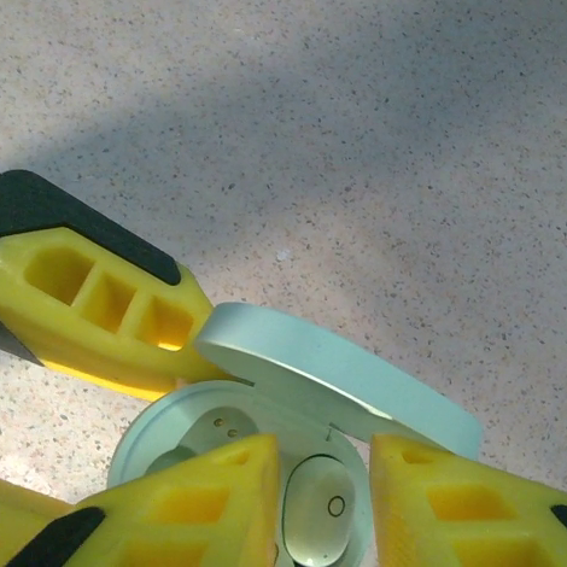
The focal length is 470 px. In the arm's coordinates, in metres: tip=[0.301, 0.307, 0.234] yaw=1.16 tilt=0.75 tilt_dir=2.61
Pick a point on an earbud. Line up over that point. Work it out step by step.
Earbud: at (317, 519)
Where the gripper would land: (320, 455)
Offset right in the image ≈ -0.001 m
Offset up in the image ≈ -0.012 m
Image right, in the arm's axes = (cos(yaw), sin(yaw)) = (cos(1.16), sin(1.16)) = (0.399, 0.917)
Image up, in the arm's axes = (-sin(yaw), cos(yaw)) = (-0.917, 0.399)
Move = offset right × image right + offset up × image up = -0.001 × (0.399, 0.917) + (-0.012) × (-0.917, 0.399) = (0.011, -0.006) m
Target = tip + move = (0.301, 0.307) + (0.011, -0.006) = (0.312, 0.301) m
Length of the move = √(0.011² + (-0.006)²) = 0.013 m
Already lined up (within 0.02 m)? 0.013 < 0.02, so yes
